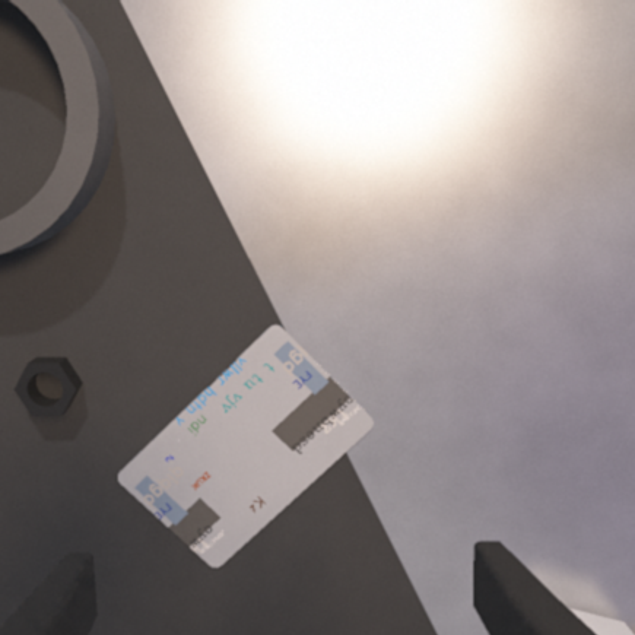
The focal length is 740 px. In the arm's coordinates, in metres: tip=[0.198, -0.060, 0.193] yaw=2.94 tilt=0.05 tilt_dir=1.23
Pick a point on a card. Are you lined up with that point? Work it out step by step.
Card: pixel (245, 447)
Where the gripper would land: (280, 343)
Offset right in the image ≈ -0.014 m
Offset up in the image ≈ -0.040 m
Image right, in the arm's axes = (cos(yaw), sin(yaw)) = (cos(2.94), sin(2.94)) = (-0.980, 0.200)
Image up, in the arm's axes = (-sin(yaw), cos(yaw)) = (-0.200, -0.980)
Move = offset right × image right + offset up × image up = -0.014 × (-0.980, 0.200) + (-0.040) × (-0.200, -0.980) = (0.022, 0.036) m
Goal = tip + move = (0.198, -0.060) + (0.022, 0.036) = (0.220, -0.024) m
Distance to move = √(0.022² + 0.036²) = 0.042 m
Lined up (within 0.02 m)? 0.042 ≥ 0.02, so no
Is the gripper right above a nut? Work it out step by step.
Nut: pixel (34, 394)
Where the gripper would land: (280, 343)
Offset right in the image ≈ -0.091 m
Offset up in the image ≈ -0.015 m
Image right, in the arm's axes = (cos(yaw), sin(yaw)) = (cos(2.94), sin(2.94)) = (-0.980, 0.200)
Image up, in the arm's axes = (-sin(yaw), cos(yaw)) = (-0.200, -0.980)
Move = offset right × image right + offset up × image up = -0.091 × (-0.980, 0.200) + (-0.015) × (-0.200, -0.980) = (0.092, -0.004) m
Goal = tip + move = (0.198, -0.060) + (0.092, -0.004) = (0.290, -0.064) m
Distance to move = √(0.092² + (-0.004)²) = 0.092 m
Lined up (within 0.02 m)? 0.092 ≥ 0.02, so no
